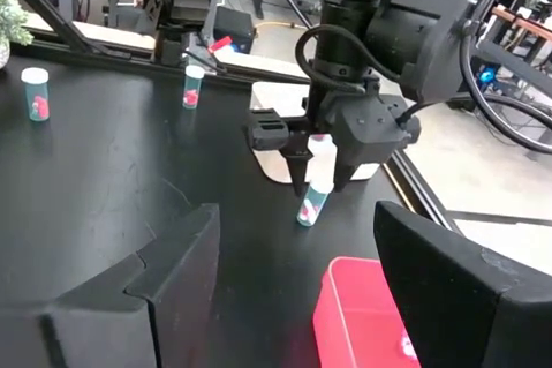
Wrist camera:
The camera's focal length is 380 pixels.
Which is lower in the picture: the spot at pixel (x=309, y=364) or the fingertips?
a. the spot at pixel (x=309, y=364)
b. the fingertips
a. the spot at pixel (x=309, y=364)
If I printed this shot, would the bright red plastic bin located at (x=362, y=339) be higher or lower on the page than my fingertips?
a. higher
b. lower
b. lower
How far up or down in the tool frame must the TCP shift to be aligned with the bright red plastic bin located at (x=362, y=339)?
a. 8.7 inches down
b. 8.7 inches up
a. 8.7 inches down
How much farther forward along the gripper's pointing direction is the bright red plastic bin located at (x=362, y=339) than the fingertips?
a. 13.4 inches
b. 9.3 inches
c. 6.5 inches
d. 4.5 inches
c. 6.5 inches
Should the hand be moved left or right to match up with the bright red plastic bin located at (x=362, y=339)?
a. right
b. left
a. right
